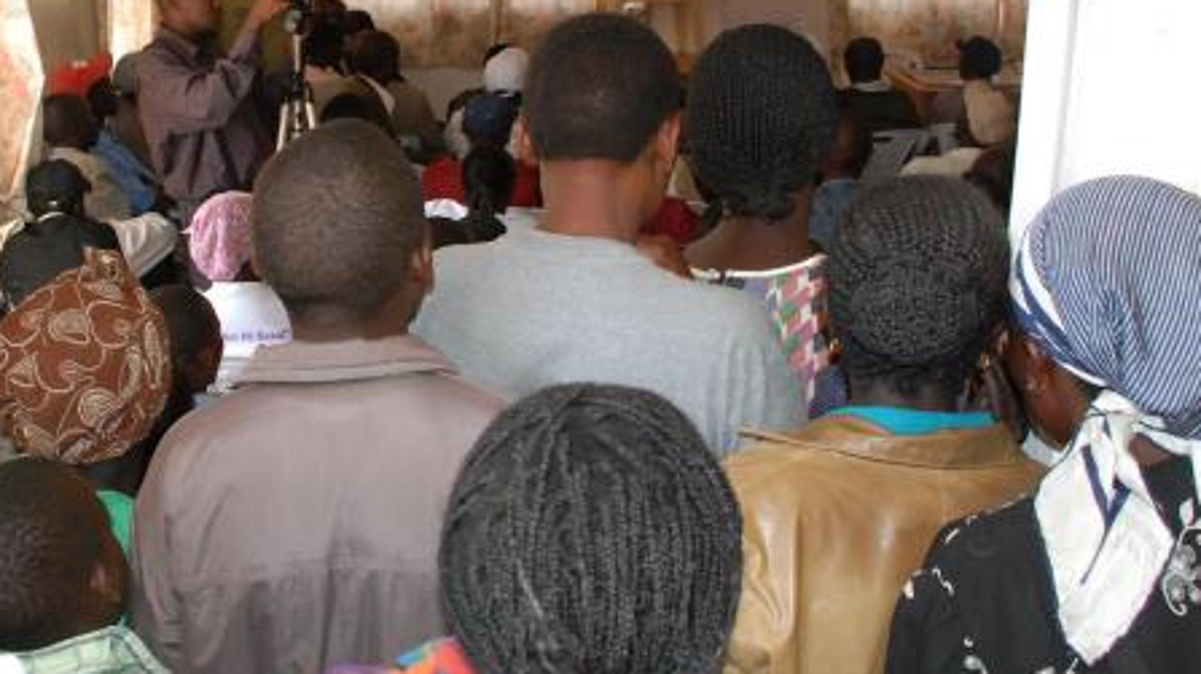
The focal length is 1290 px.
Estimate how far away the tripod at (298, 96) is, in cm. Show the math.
Opposite edges: (296, 26), (280, 150)
Actual span: about 40.2 cm
Apparent span = sqrt((296 - 280)^2 + (150 - 26)^2) = 125 px
Distance = focal length * actual span / apparent span = 1290 * 40.2 / 125 = 414.9 cm
